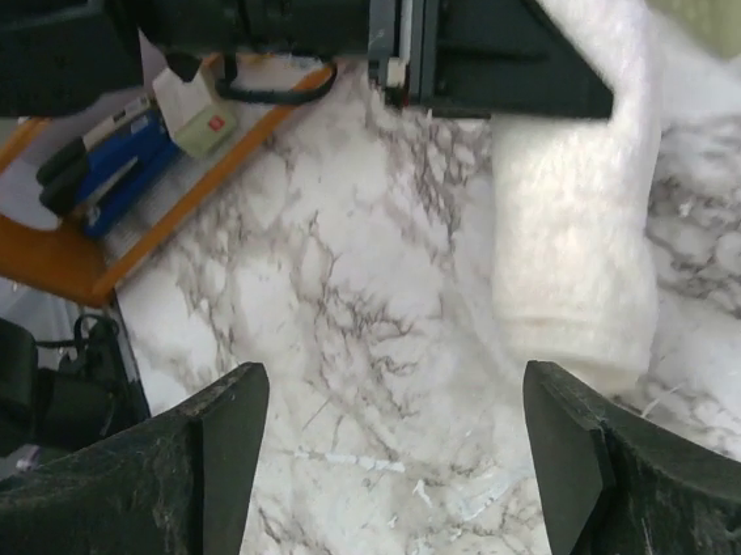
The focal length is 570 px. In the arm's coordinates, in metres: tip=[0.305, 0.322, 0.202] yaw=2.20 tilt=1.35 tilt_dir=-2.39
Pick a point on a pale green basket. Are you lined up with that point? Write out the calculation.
Pale green basket: pixel (729, 13)
Where the gripper would land, going straight down: (573, 472)
Error right in the picture ≈ 0.126 m
Error up in the picture ≈ 0.225 m
Picture right, in the arm's axes = (cos(yaw), sin(yaw)) = (cos(2.20), sin(2.20)) = (-0.589, 0.808)
Picture up, in the arm's axes = (-sin(yaw), cos(yaw)) = (-0.808, -0.589)
Move = error right × picture right + error up × picture up = 0.126 × (-0.589, 0.808) + 0.225 × (-0.808, -0.589) = (-0.256, -0.031) m
New position = tip + move = (0.305, 0.322) + (-0.256, -0.031) = (0.049, 0.291) m
Distance to move = √((-0.256)² + (-0.031)²) = 0.258 m
Lined up (within 0.02 m)? 0.258 ≥ 0.02, so no
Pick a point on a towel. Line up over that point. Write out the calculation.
Towel: pixel (575, 291)
Where the gripper would land, going straight down: (573, 472)
Error right in the picture ≈ 0.035 m
Error up in the picture ≈ 0.050 m
Picture right, in the arm's axes = (cos(yaw), sin(yaw)) = (cos(2.20), sin(2.20)) = (-0.589, 0.808)
Picture up, in the arm's axes = (-sin(yaw), cos(yaw)) = (-0.808, -0.589)
Move = error right × picture right + error up × picture up = 0.035 × (-0.589, 0.808) + 0.050 × (-0.808, -0.589) = (-0.061, -0.001) m
New position = tip + move = (0.305, 0.322) + (-0.061, -0.001) = (0.244, 0.321) m
Distance to move = √((-0.061)² + (-0.001)²) = 0.061 m
Lined up to begin with (within 0.02 m)? 0.061 ≥ 0.02, so no
